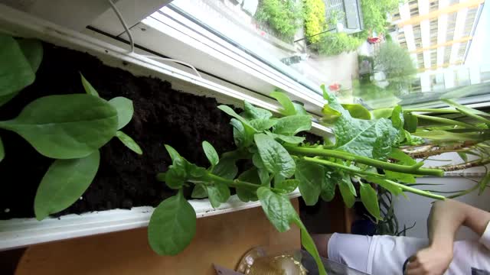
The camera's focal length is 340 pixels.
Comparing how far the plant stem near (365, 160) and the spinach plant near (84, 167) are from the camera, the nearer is the spinach plant.
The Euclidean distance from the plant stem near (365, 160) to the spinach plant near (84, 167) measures 328 mm.
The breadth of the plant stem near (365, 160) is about 8 mm.
